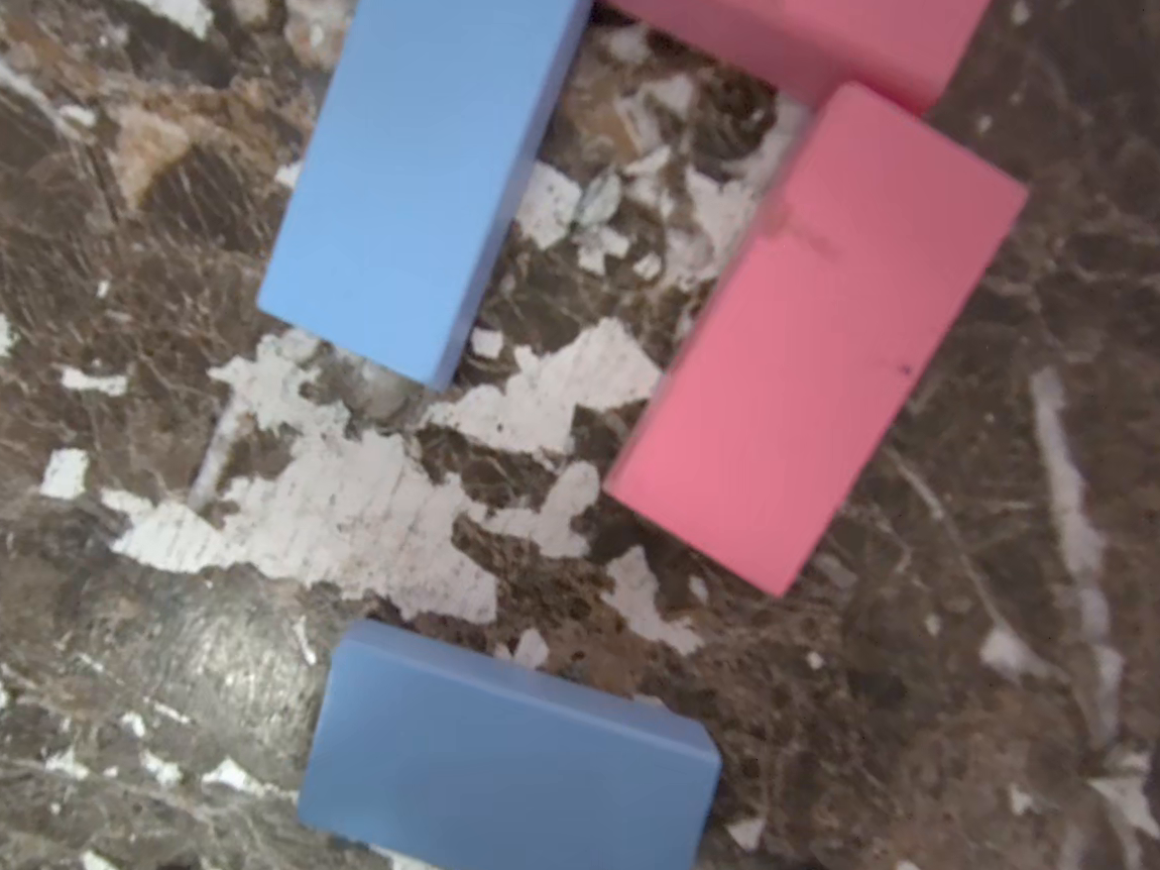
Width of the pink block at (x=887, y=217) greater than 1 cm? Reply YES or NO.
YES.
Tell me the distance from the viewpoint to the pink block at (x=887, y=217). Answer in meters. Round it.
0.09 m.
